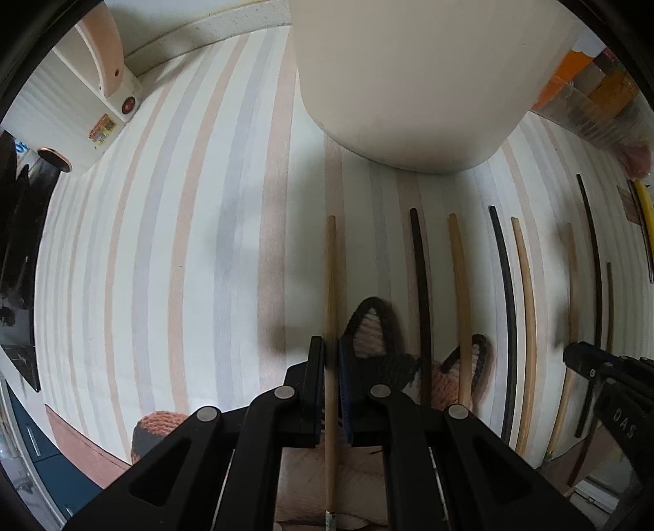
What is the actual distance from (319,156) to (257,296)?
96mm

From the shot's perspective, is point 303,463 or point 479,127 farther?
point 303,463

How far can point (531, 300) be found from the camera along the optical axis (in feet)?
0.421

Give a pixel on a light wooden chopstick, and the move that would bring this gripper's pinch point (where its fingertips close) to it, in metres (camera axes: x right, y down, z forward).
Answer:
(331, 266), offset (0.001, -0.043, 0.007)

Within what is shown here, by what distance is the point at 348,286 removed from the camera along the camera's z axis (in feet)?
0.447

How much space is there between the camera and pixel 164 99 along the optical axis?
0.547ft

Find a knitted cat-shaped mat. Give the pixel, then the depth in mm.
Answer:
(376, 327), 133 mm

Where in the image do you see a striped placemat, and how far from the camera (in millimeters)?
[184, 245], 144 millimeters

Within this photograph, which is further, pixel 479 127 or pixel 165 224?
pixel 165 224

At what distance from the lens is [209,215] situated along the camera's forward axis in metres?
0.145

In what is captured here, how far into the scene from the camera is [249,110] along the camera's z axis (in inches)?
6.14

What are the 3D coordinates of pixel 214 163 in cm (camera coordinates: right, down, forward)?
(-8.2, -8.4, 15.1)

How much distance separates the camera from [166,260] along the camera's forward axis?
143mm

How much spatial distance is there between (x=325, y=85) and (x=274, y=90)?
9.5 cm

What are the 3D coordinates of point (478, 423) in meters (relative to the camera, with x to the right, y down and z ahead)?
(0.045, 0.044, 0.057)

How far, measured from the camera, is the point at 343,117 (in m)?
0.113

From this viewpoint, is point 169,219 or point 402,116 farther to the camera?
point 169,219

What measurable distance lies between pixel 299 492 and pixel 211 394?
0.087 meters

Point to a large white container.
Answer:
(409,82)

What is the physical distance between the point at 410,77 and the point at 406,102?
14 mm

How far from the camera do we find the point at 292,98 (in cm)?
15.6

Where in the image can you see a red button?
[128,105]
